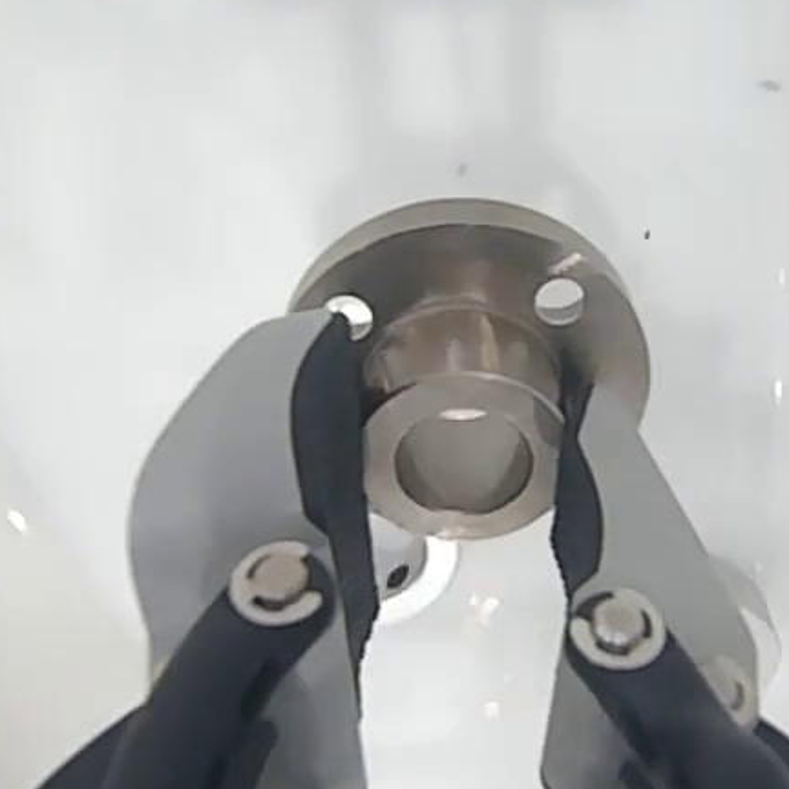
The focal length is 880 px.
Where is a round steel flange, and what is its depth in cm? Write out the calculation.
Location: (486, 302)
Opposite edges: (366, 404), (630, 301)
Apparent size = √((630 - 366)² + (404 - 301)²) = 283 px
Actual size ≈ 4.4 cm
Depth = focal length · actual size / apparent size = 880 · 4.4 / 283 = 13.7 cm
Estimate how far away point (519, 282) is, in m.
0.134
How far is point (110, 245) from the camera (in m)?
0.166
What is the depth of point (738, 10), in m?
0.140
